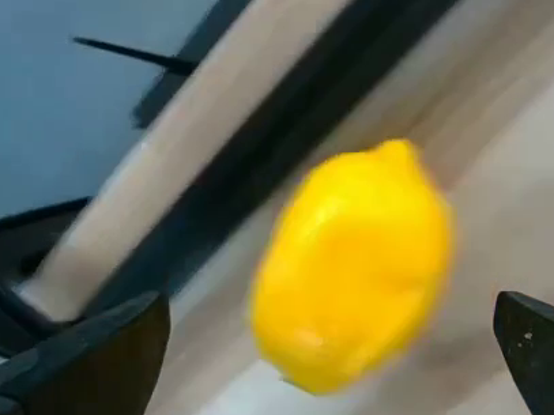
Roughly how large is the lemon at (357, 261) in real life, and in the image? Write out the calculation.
True size ≈ 7.3 cm
Opposite edges: (305, 391), (407, 140)
Size in the image = √((407 - 305)² + (391 - 140)²) = 271 px
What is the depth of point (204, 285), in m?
0.164
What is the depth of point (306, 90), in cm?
12.6
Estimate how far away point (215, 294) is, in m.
0.164
